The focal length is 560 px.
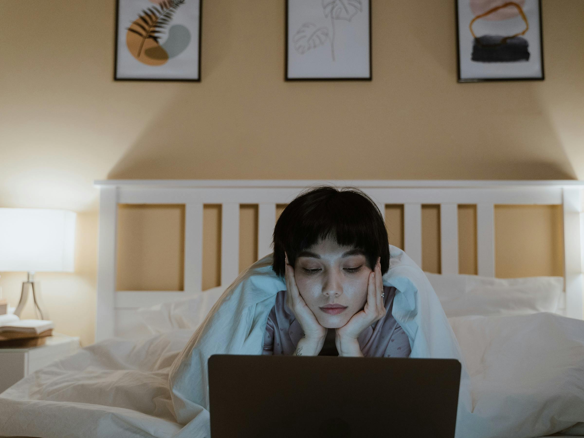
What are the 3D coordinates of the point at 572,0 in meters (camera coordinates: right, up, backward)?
(1.08, 0.84, -2.09)

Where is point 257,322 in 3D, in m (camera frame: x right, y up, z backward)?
(-0.07, -0.20, -1.08)

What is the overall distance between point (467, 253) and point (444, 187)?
26 centimetres

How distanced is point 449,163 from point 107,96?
4.39 feet

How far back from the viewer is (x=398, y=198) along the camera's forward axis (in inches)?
79.5

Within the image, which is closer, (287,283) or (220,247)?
(287,283)

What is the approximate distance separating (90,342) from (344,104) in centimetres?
130

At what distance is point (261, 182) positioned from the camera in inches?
80.5

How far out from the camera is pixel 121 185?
2086 millimetres

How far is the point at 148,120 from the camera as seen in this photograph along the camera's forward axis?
86.2 inches

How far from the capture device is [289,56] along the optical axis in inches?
85.0

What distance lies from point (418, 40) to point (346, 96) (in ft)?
1.16

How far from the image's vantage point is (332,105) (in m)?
2.14

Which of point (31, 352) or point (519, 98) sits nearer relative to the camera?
point (31, 352)

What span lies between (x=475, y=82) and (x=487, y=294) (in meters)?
0.86

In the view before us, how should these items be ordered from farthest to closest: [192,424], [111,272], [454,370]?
[111,272] → [192,424] → [454,370]

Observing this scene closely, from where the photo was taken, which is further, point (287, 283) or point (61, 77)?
point (61, 77)

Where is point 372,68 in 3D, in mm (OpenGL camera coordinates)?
(312, 580, -2148)

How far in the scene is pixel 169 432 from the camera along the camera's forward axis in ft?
3.12

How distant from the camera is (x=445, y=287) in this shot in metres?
1.79

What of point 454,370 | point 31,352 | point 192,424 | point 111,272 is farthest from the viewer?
point 111,272

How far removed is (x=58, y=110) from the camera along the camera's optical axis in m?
2.22

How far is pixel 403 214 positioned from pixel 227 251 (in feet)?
2.17
